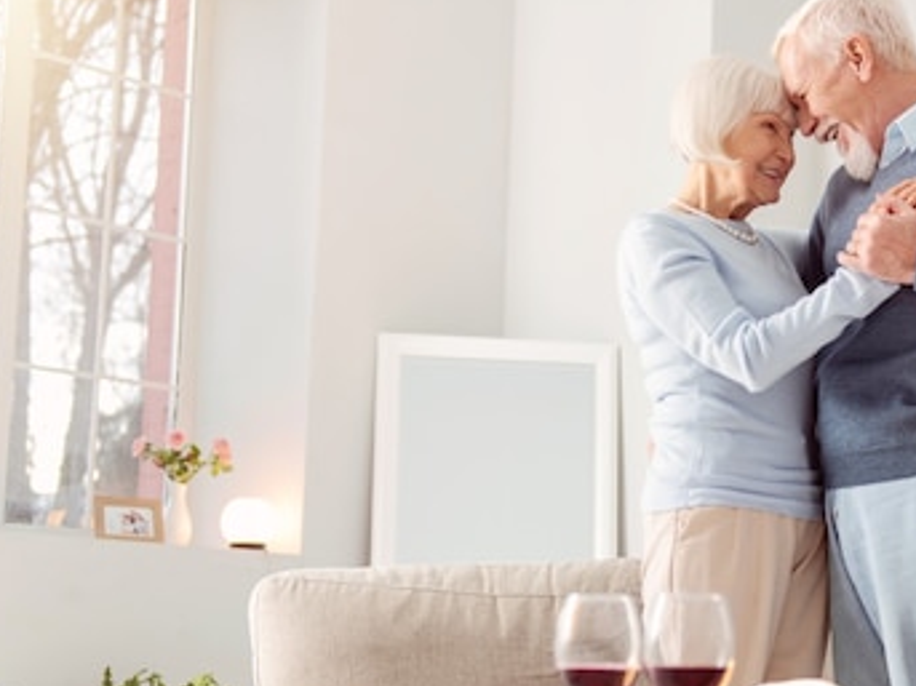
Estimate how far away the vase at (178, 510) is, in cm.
550.0
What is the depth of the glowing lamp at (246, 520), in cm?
555.5
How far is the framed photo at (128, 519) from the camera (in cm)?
528.5
